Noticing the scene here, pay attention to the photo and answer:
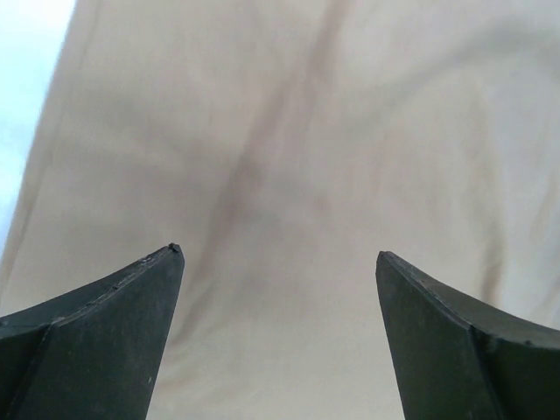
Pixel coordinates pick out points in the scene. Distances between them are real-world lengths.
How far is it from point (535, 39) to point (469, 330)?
293 mm

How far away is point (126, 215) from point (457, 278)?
0.260 metres

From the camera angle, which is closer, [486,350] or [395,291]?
[486,350]

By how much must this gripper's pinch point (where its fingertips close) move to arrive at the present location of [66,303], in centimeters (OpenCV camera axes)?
(-5.0, 0.3, -5.9)

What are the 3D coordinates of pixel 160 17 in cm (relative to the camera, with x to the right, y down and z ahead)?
(-5.7, -9.2, 18.3)

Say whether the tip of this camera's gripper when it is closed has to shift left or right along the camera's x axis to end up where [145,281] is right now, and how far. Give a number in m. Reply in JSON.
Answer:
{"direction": "left", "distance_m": 0.040}

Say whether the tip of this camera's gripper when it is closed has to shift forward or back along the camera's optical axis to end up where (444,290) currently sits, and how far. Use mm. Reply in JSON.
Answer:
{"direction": "back", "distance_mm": 50}

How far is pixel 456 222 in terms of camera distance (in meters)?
0.293

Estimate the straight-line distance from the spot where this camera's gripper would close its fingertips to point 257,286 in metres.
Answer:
0.099

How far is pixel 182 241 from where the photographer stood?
0.217 metres

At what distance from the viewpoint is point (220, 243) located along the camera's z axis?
225 mm

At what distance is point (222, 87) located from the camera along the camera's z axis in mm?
202

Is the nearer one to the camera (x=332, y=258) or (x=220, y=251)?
(x=220, y=251)

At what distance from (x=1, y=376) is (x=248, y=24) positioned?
0.187m

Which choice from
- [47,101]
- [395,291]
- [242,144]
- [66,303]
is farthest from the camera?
[242,144]

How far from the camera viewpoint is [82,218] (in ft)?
0.636

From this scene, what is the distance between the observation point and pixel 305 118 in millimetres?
224

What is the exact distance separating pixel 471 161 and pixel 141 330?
26.2 cm

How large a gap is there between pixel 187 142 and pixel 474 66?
0.203 metres

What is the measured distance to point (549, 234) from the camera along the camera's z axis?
0.345 m

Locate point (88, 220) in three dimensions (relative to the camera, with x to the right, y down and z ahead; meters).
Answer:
(-0.098, 0.006, 0.195)

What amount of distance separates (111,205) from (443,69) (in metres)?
0.223

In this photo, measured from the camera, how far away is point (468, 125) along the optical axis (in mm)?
272

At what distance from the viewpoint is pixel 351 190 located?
0.249 m

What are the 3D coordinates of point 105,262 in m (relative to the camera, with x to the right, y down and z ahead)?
(-0.093, 0.028, 0.204)

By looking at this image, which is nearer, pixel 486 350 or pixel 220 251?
pixel 486 350

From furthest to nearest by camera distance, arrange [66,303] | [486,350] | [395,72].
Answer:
[395,72]
[66,303]
[486,350]
